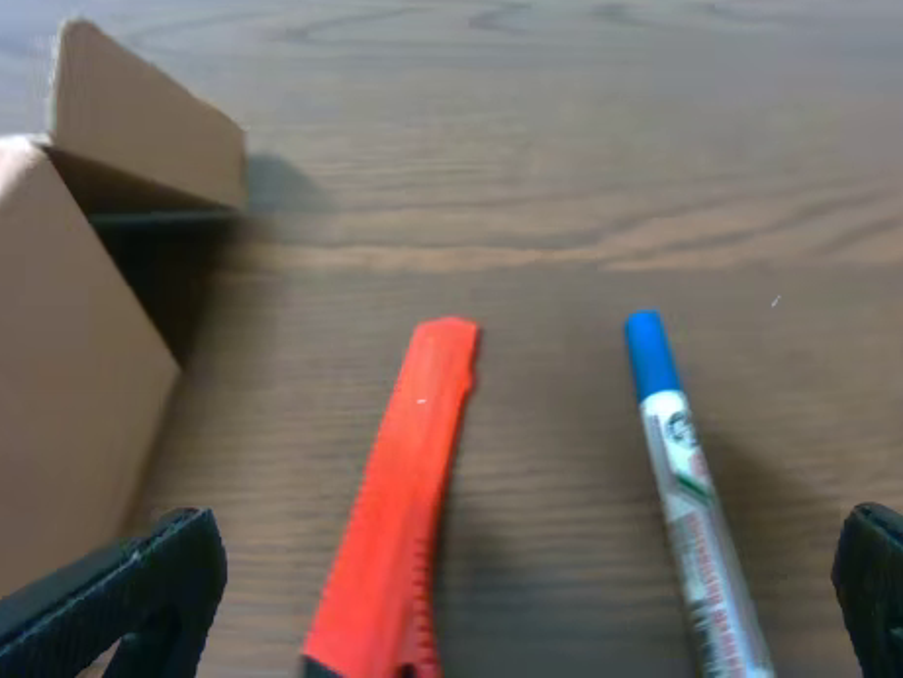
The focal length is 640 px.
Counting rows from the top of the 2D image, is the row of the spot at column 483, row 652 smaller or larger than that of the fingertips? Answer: larger
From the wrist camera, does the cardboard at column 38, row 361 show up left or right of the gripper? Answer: left
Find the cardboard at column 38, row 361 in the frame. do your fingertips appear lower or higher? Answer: lower
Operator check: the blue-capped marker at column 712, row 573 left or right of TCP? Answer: right
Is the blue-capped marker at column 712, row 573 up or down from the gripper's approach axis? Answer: down
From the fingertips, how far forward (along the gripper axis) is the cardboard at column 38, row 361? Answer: 7.4 cm
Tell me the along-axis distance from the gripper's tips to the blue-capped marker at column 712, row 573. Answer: 6.0 cm
